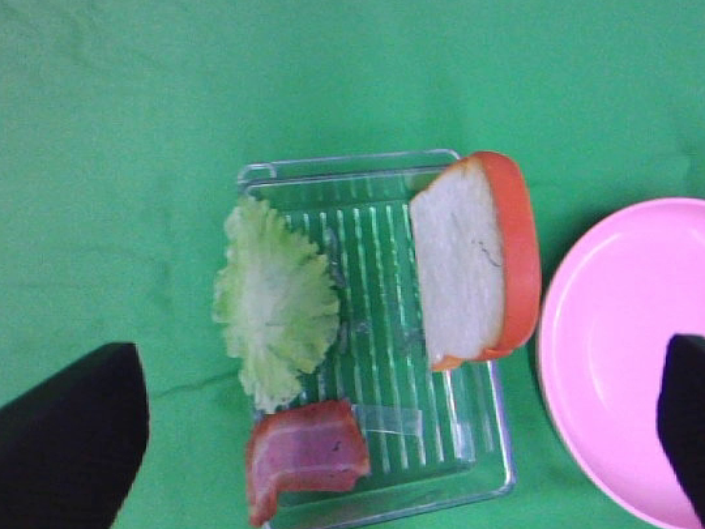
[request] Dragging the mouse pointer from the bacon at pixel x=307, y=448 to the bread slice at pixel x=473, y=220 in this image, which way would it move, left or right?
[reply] Right
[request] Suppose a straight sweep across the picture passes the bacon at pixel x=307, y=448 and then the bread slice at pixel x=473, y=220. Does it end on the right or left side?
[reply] Right
